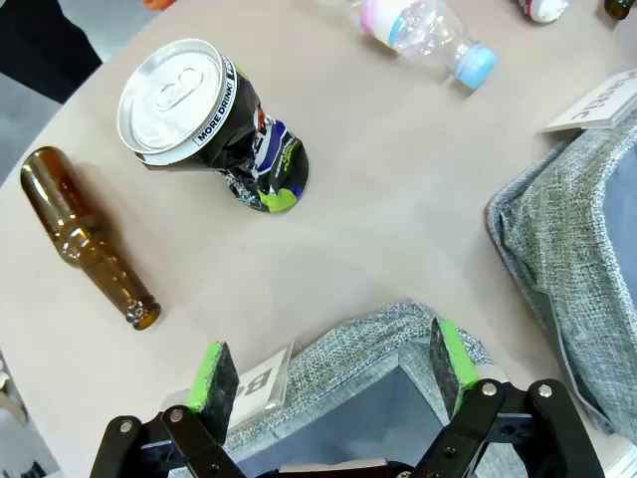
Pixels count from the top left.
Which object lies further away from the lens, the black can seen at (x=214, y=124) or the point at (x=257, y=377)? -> point at (x=257, y=377)
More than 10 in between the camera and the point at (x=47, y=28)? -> Yes
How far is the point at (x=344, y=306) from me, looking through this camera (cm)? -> 23.7
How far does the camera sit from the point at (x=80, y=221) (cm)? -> 22.9
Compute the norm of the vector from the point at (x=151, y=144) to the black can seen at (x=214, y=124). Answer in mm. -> 27
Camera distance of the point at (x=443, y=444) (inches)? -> 2.8
